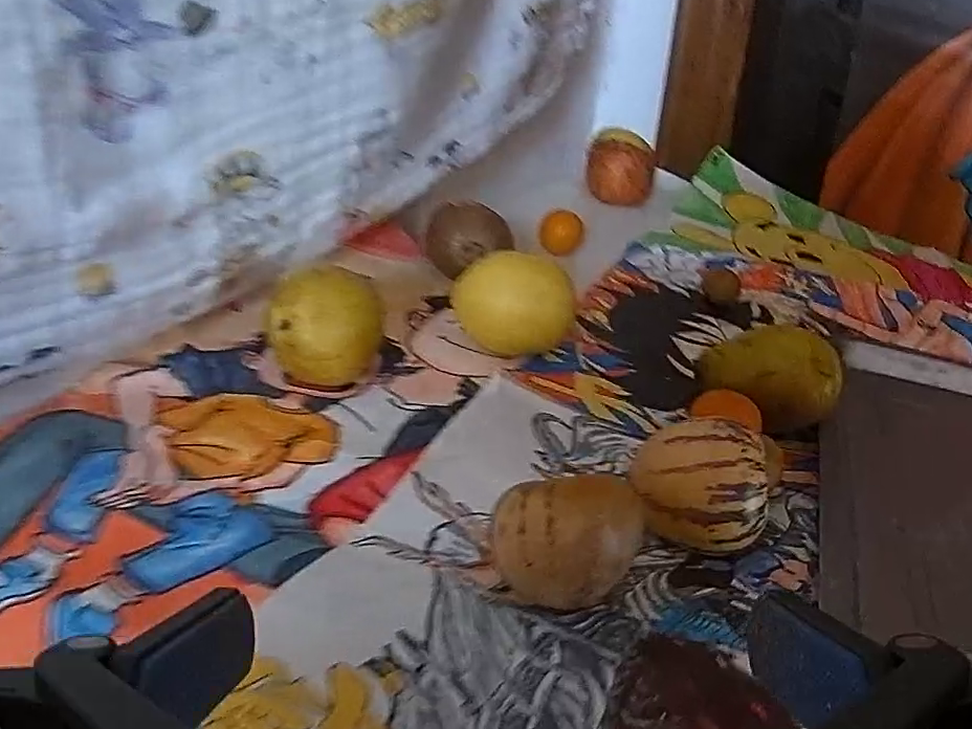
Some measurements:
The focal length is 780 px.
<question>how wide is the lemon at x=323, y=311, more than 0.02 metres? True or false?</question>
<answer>true</answer>
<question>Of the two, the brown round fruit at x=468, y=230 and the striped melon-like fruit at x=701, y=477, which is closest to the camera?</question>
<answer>The striped melon-like fruit, I think.</answer>
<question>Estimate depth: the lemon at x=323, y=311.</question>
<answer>I'd estimate 0.322 metres.</answer>
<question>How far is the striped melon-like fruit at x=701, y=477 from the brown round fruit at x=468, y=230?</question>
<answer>0.249 metres or so.</answer>
